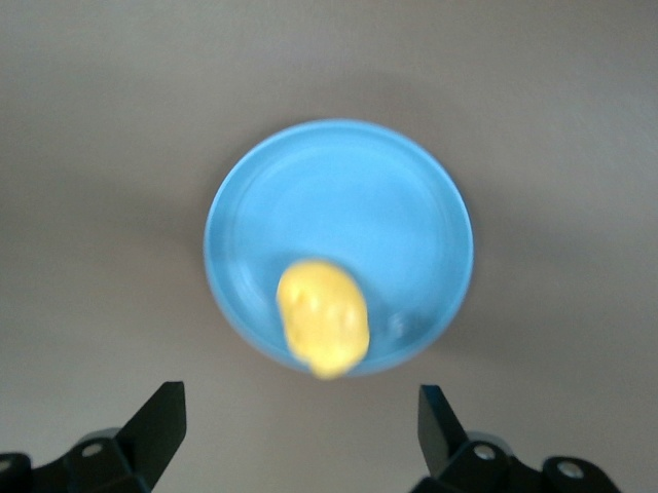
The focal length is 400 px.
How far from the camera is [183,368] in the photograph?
0.360m

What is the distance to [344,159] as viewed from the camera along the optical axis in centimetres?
28.3

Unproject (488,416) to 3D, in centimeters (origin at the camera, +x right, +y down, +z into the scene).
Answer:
(14.2, 15.3, 35.8)

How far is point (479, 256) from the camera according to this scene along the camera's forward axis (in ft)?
1.014

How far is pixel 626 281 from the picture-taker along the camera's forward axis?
309 millimetres

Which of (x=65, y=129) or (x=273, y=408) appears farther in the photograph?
(x=273, y=408)

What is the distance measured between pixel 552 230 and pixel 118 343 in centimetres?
37.6

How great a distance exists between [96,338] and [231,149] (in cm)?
21.6

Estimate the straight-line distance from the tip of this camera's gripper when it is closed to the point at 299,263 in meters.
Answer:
0.151

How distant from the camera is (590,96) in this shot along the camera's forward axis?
268mm

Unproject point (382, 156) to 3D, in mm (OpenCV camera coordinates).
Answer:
(36, -64, 280)

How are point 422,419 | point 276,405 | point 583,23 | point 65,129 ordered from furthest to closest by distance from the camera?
point 276,405, point 65,129, point 583,23, point 422,419

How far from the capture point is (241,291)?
319 mm

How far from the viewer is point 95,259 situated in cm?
32.9

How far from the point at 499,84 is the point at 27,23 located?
327mm

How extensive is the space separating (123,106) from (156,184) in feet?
0.195

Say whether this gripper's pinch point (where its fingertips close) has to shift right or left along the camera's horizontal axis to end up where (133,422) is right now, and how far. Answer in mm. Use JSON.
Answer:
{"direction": "left", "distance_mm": 49}

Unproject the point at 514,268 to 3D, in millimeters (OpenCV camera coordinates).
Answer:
(143, 16, 311)

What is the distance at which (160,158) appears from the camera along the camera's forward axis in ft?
0.978

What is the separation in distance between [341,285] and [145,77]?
20.4cm

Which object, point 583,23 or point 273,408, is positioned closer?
point 583,23

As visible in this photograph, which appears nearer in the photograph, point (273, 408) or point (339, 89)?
point (339, 89)

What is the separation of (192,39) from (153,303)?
211 millimetres

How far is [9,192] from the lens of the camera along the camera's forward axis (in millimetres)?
314

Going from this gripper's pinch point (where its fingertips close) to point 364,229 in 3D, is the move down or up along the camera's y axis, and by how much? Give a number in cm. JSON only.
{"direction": "up", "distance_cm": 7.4}

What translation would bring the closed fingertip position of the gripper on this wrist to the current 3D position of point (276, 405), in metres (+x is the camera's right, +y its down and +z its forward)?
(-0.041, 0.086, 0.203)

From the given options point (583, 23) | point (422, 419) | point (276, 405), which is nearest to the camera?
point (422, 419)
